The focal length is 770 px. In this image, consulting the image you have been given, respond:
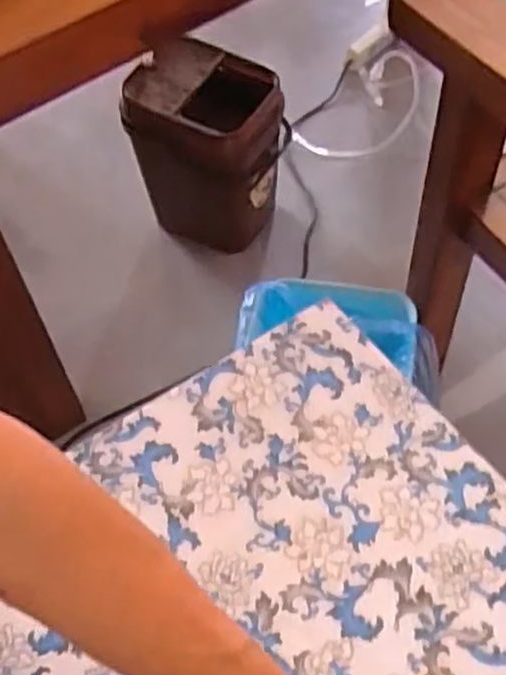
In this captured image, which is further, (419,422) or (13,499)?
(419,422)

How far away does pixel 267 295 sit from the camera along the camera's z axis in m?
1.08

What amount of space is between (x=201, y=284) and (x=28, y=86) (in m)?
0.81

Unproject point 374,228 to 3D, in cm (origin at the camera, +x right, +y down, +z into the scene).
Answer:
(23.3, -21.1, 151.8)

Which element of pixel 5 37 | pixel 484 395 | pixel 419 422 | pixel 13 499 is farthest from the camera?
pixel 484 395

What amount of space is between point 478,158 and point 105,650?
71.0 cm

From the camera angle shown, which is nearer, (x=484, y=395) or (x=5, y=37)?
(x=5, y=37)

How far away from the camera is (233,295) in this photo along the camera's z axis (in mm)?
1484

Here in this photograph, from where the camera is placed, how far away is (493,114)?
80.8 centimetres

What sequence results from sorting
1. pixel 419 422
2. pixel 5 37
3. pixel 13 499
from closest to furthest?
pixel 13 499 < pixel 419 422 < pixel 5 37

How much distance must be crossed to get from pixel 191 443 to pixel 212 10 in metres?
0.44

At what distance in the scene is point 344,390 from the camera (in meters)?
0.64

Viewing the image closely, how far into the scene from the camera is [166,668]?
344mm

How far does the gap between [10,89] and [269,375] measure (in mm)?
360

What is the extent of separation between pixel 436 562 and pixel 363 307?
1.748 feet

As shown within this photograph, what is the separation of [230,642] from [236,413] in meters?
0.30

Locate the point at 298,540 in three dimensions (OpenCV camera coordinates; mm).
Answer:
(32, 149, 569)

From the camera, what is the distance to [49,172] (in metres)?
1.57

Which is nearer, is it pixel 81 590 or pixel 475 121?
pixel 81 590

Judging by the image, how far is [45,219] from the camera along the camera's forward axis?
5.148 ft

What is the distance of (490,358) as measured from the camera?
1.79 m

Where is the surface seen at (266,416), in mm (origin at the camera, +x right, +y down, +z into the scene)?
(10, 64, 627)

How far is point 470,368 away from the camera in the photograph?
1824 millimetres
